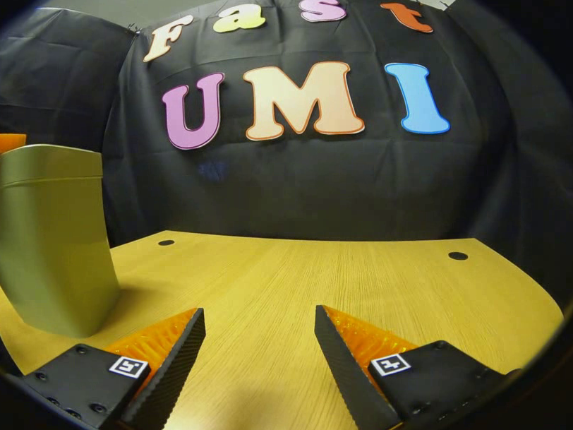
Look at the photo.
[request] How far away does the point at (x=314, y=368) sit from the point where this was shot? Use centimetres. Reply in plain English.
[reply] The camera is 19.0 cm from the point at (x=314, y=368).
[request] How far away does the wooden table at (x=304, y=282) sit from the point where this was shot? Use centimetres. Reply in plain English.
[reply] The camera is 41.4 cm from the wooden table at (x=304, y=282).
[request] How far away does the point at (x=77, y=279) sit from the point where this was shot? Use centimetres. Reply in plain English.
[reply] The camera is 18.2 cm from the point at (x=77, y=279).
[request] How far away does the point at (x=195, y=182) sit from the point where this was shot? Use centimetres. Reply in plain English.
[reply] The camera is 75.2 cm from the point at (x=195, y=182).
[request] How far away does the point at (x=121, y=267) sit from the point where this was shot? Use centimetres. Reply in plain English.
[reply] The camera is 45.1 cm from the point at (x=121, y=267).
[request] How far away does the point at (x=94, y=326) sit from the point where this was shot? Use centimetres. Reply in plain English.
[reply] The camera is 18.8 cm from the point at (x=94, y=326).
